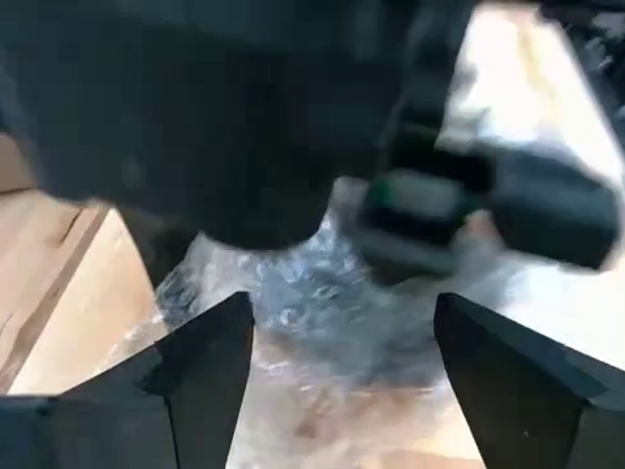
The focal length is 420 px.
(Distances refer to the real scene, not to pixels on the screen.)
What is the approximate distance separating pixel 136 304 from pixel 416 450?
16.5cm

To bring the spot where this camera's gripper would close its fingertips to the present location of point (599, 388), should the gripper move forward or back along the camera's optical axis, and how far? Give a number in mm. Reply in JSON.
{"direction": "back", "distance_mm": 50}

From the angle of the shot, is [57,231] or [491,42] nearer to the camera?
[57,231]

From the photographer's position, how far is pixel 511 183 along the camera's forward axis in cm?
10.5

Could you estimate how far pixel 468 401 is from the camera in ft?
0.29

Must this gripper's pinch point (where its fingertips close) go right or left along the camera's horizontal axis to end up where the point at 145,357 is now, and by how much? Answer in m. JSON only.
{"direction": "left", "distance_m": 0.037}

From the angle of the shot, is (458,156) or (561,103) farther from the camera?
(561,103)

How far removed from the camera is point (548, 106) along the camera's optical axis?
0.39m

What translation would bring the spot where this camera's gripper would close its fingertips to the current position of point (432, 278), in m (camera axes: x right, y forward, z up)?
(0.024, 0.010, 0.008)

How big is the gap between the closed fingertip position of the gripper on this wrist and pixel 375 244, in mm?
22

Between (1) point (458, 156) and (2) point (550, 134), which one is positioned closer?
(1) point (458, 156)

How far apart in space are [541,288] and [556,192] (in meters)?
0.18

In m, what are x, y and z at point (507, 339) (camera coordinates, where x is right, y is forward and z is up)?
(0.036, 0.077, -0.019)

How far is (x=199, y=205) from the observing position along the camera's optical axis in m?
0.07

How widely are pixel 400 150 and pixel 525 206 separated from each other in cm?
3.7

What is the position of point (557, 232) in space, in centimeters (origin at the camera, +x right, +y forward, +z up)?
(6.2, 10.6, 0.0)

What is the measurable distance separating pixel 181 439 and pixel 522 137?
373 mm

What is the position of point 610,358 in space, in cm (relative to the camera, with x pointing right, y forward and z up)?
(16.9, 23.7, -7.1)

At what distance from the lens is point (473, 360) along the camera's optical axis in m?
0.09

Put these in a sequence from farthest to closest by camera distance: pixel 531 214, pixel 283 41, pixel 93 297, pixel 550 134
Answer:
1. pixel 550 134
2. pixel 93 297
3. pixel 531 214
4. pixel 283 41

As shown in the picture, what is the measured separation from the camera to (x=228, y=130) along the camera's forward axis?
61mm

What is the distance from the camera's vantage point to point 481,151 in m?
0.11

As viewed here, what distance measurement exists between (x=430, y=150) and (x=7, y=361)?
226 millimetres

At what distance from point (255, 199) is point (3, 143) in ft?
0.81

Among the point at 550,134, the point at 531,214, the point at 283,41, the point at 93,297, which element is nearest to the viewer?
the point at 283,41

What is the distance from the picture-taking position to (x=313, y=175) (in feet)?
0.21

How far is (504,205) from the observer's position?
0.343 feet
